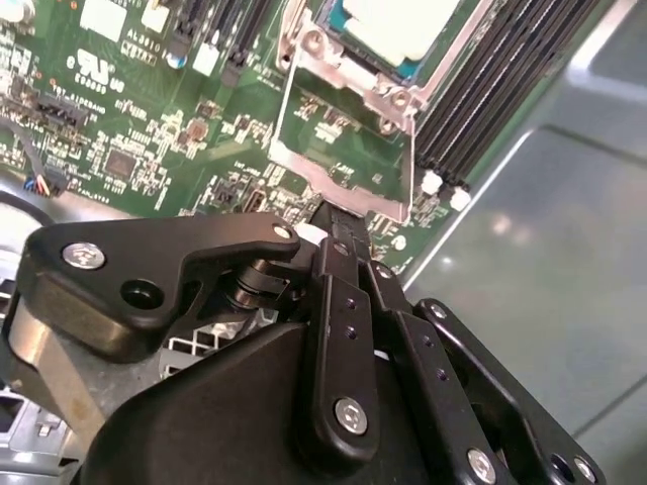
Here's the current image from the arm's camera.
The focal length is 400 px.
Of the point at (x=337, y=107) and the point at (x=456, y=264), the more distant from the viewpoint is the point at (x=456, y=264).
The segment joining the cpu cover located at (x=411, y=163) and the point at (x=282, y=318) has a length of 11.3 centimeters.
From the lens, the point at (x=282, y=318) is about 11.3 centimeters away.
The distance between the lens and the cpu cover located at (x=411, y=163) is 19.2 centimeters.
The distance of the point at (x=456, y=264) from the point at (x=154, y=168) is about 15.7 centimeters.
